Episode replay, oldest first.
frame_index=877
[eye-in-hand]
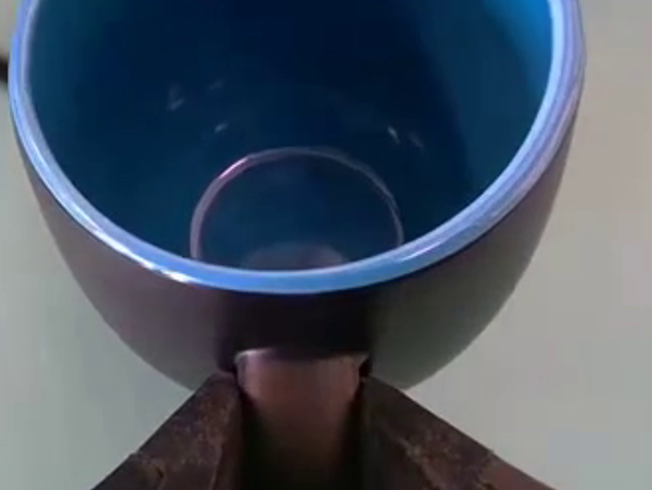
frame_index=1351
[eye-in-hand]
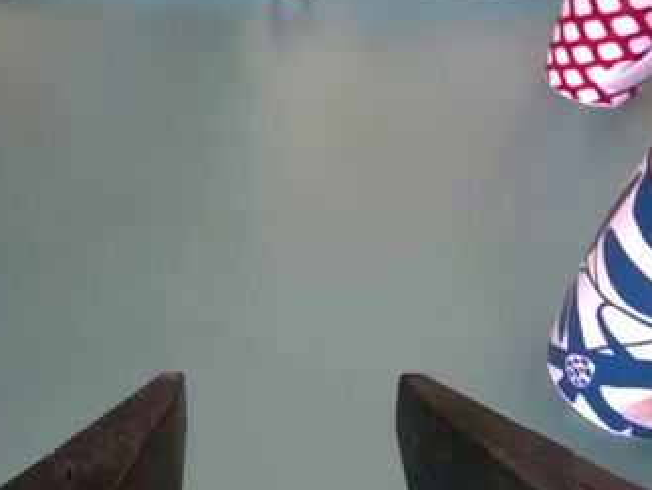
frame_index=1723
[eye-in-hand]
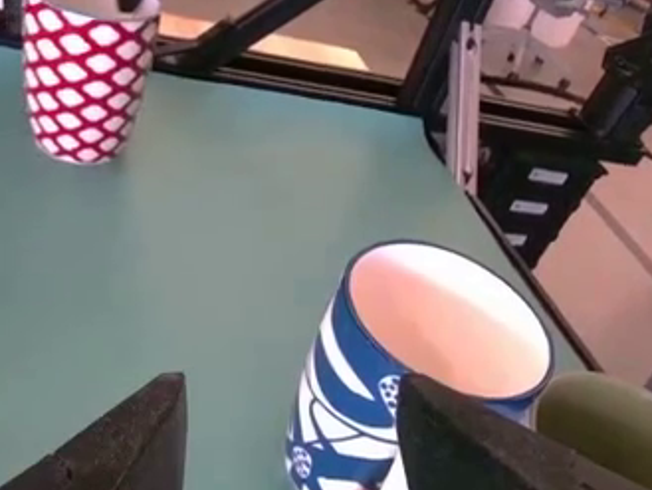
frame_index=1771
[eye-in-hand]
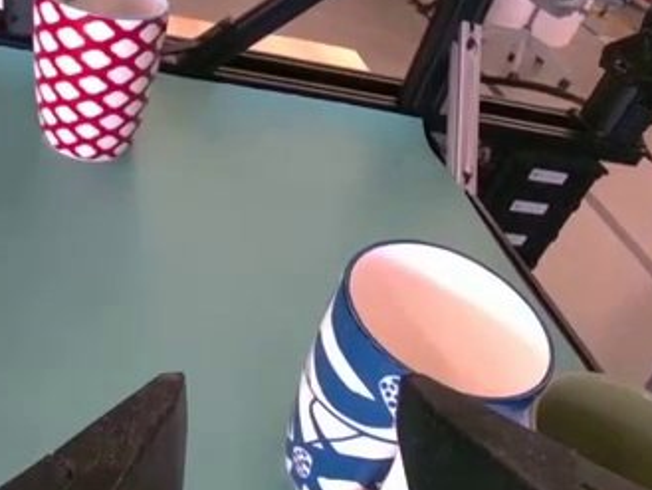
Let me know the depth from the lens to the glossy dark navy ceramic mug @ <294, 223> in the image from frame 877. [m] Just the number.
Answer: 0.152
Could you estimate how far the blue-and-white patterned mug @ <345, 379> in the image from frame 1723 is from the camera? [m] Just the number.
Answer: 0.234
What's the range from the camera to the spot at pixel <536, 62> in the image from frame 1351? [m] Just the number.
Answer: 0.510
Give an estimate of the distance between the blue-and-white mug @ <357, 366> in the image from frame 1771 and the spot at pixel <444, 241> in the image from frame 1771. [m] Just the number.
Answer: 0.286
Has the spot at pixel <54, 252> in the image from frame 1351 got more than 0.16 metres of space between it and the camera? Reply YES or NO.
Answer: YES.
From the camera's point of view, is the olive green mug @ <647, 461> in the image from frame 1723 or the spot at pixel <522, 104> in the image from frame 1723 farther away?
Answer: spot at pixel <522, 104> in the image from frame 1723
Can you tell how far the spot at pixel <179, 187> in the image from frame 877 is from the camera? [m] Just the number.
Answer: 0.145
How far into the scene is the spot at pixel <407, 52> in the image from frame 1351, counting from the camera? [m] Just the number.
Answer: 0.490
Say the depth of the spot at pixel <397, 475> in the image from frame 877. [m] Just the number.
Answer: 0.079
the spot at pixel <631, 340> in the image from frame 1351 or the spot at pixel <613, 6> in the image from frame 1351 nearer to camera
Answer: spot at pixel <631, 340> in the image from frame 1351
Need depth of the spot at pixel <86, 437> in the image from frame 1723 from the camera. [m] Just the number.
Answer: 0.075
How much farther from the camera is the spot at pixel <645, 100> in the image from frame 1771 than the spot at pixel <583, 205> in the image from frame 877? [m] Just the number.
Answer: 0.500
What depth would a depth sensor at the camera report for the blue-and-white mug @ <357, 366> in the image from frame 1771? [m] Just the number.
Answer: 0.228
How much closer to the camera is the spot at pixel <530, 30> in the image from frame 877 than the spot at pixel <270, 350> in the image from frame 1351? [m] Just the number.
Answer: 0.168
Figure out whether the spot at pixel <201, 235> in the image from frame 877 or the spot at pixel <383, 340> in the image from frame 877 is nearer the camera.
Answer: spot at pixel <383, 340> in the image from frame 877
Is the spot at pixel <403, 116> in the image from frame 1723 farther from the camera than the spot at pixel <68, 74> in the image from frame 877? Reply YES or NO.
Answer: YES.
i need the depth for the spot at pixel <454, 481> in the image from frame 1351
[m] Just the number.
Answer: 0.085
